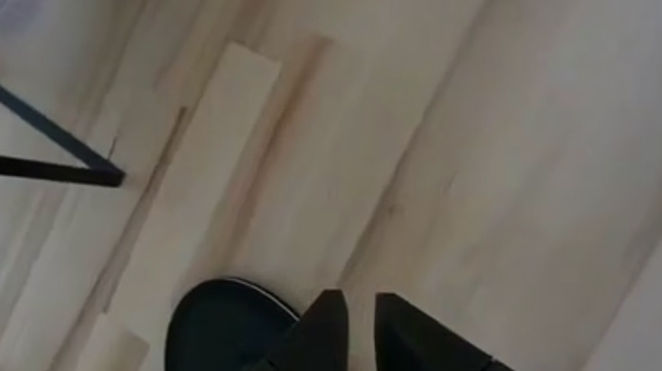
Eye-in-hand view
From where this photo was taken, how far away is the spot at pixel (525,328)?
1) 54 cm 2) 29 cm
2
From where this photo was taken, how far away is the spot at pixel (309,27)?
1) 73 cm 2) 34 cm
2
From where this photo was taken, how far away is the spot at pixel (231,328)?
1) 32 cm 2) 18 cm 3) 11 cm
1
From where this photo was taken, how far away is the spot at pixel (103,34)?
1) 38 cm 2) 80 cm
1
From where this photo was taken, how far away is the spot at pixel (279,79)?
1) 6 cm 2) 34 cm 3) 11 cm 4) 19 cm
2
